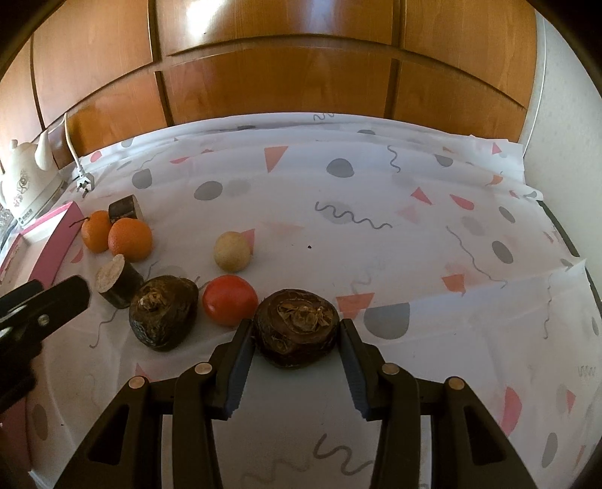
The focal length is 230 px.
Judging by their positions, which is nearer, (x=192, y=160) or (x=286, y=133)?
(x=192, y=160)

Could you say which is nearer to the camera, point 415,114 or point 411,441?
point 411,441

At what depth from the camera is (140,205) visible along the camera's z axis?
0.204m

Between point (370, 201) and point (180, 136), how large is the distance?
12.85 inches

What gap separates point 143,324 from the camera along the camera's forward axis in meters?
0.105

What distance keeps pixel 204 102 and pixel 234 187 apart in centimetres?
22.8

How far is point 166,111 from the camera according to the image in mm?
295

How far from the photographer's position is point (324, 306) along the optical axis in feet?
0.382

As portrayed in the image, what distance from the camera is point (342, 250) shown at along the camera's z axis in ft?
0.547

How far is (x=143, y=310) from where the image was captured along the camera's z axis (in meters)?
0.108

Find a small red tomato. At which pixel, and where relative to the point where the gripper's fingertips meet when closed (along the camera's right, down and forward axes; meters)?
(230, 299), offset (-0.036, -0.017, -0.010)

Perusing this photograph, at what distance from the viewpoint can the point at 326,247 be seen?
0.553 feet

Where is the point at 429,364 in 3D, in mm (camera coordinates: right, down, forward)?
(77, 59, 109)

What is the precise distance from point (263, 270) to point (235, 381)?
0.088 m

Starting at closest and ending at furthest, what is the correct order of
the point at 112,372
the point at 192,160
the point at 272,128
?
the point at 112,372
the point at 192,160
the point at 272,128

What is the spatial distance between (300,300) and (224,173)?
178mm

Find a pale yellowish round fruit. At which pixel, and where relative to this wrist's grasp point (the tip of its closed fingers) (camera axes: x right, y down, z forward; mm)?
[232, 251], offset (-42, -44, 17)

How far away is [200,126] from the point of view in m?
0.310

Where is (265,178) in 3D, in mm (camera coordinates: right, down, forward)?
(-31, -87, 225)
